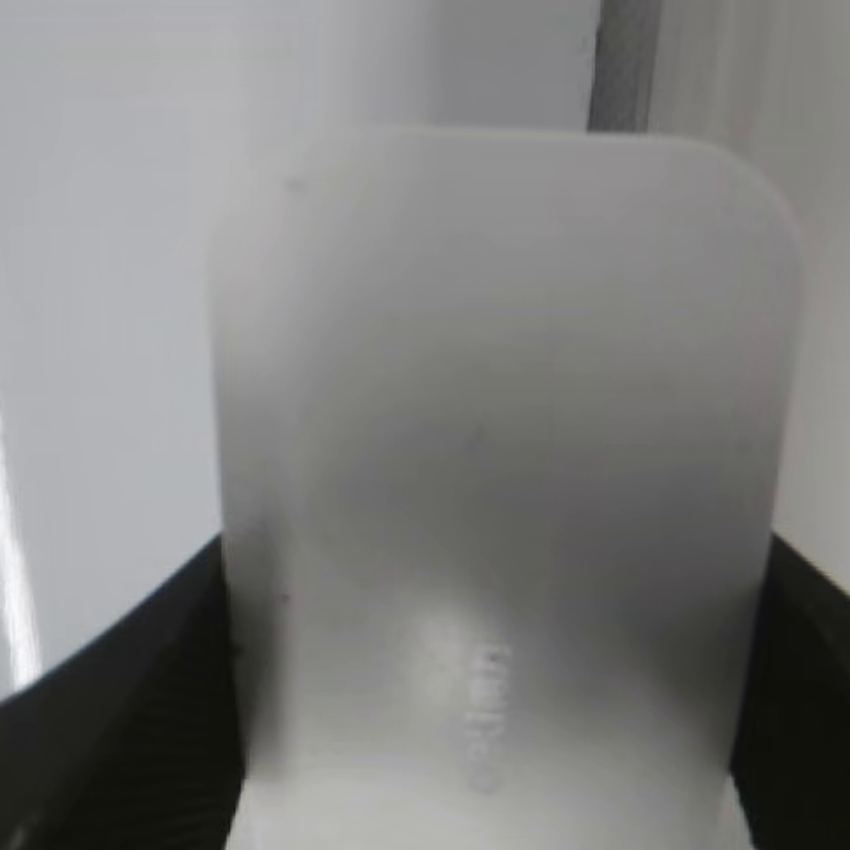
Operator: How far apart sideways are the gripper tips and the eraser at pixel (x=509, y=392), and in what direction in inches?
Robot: Right: 0.1 in.
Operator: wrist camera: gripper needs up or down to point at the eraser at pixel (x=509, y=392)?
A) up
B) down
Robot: A)
